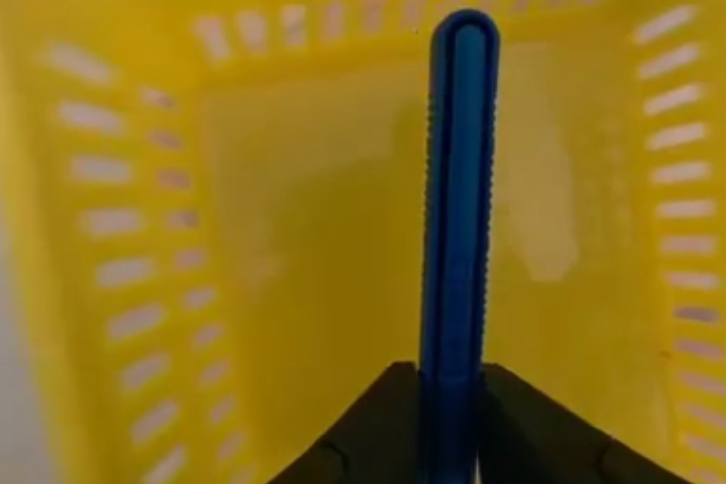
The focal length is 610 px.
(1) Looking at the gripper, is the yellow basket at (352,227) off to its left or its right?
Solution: Left
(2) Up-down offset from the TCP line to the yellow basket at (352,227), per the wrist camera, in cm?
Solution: 2.4 cm up
